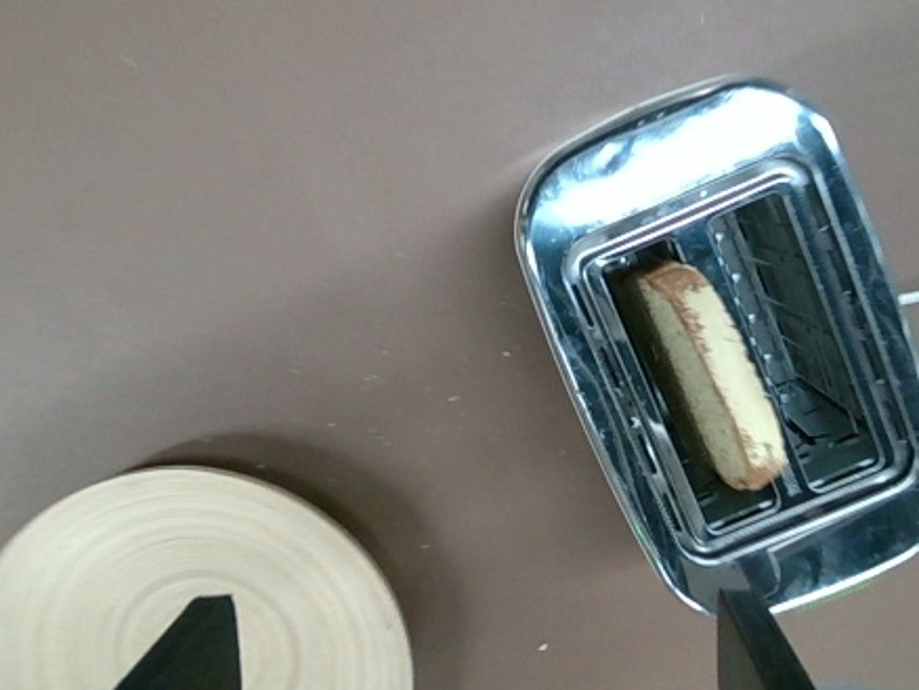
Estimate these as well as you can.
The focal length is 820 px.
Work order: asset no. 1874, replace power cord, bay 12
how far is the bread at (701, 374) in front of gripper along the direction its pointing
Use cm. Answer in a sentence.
Counting only the direction the gripper points, the bread at (701, 374) is ahead of the jaw tips by 20.0 cm.
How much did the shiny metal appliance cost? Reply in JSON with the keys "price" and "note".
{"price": null, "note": "The photo can't show what it cost."}
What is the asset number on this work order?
The asset number is 1874.
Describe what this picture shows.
A shiny two-slot toaster with a slice of bread in its left slot sits on a brown surface, with a round pale wooden plate or board at the lower left and two dark gripper tips at the bottom edge.
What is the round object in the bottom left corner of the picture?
It looks like a round, pale wooden plate or board.
